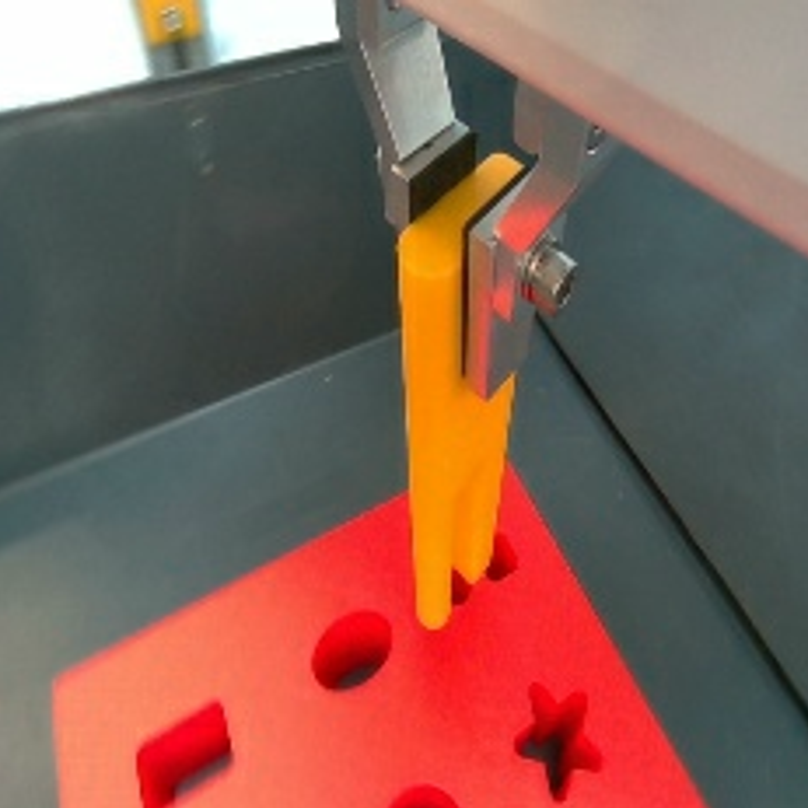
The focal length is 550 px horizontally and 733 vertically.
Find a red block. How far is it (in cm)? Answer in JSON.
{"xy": [229, 778], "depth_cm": 21.8}
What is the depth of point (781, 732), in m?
0.29
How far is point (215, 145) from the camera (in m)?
0.31
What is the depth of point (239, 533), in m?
0.33
